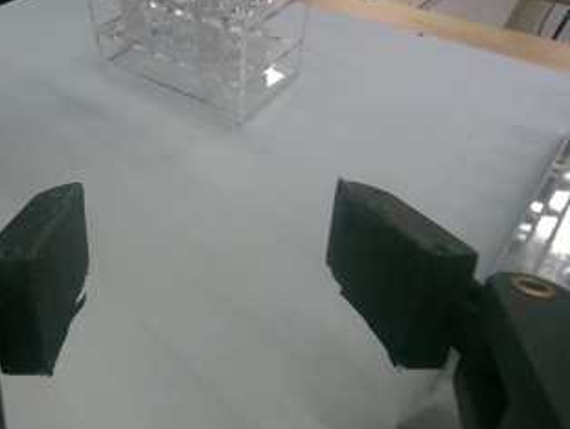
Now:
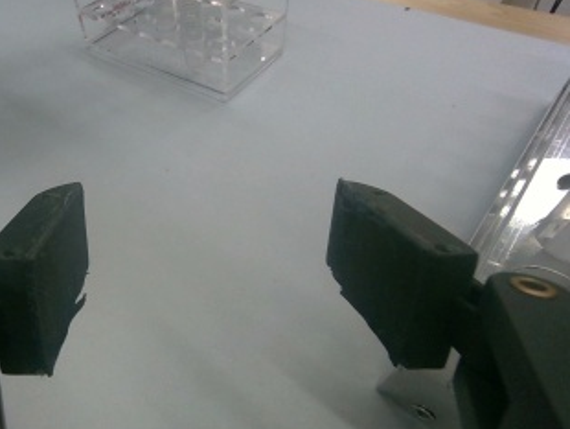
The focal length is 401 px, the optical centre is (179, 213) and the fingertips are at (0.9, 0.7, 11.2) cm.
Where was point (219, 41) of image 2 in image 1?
[237, 65]
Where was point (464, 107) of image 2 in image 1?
[479, 137]
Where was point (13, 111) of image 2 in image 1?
[27, 126]
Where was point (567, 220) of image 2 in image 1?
out of view
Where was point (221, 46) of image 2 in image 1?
[239, 70]
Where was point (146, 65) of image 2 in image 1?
[161, 84]
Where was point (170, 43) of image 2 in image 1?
[186, 65]
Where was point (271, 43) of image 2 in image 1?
[287, 67]
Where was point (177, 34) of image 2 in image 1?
[194, 56]
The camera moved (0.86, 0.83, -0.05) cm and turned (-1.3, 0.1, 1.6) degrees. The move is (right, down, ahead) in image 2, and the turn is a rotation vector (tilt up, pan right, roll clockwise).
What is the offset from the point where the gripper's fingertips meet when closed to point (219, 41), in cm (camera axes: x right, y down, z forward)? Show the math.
Same point in image 1: (237, 65)
Lens distortion: small
With the camera's turn undone = (237, 65) rotated by (1.3, -0.1, -1.6) degrees = (232, 53)
Shift in x = 232 - 219 = 13 px
Pixels from centre = 232 - 179 = 53 px
Depth = (focal length * move right - pixels from centre * move ahead) / shift = (401 * 0.86 - 53 * (-0.05)) / 13 = (344.86 - (-2.65)) / 13 = 347.51 / 13 = 26.7 cm
Right of the camera = (x - centre x) * depth / focal length = (219 - 179) * 26.7 / 401 = 2.7 cm
Down from the camera = (y - centre y) * depth / focal length = (41 - 213) * 26.7 / 401 = -11.5 cm
From the fingertips = (right, down, depth) - fingertips = (2.7, -11.5, 26.7) - (0.9, 0.7, 11.2) = (1.8, -12.2, 15.5) cm
Between the fingers? no
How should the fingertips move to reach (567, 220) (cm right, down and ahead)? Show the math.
Same point in image 1: out of view, so can't triangulate
Estimated depth: about 13.8 cm
Right of the camera: about 13.5 cm
Down from the camera: about 0.2 cm
From the fingertips = (right, down, depth) - fingertips = (13.5, 0.2, 13.8) - (0.9, 0.7, 11.2) = (12.6, -0.5, 2.6) cm
Between the fingers? no
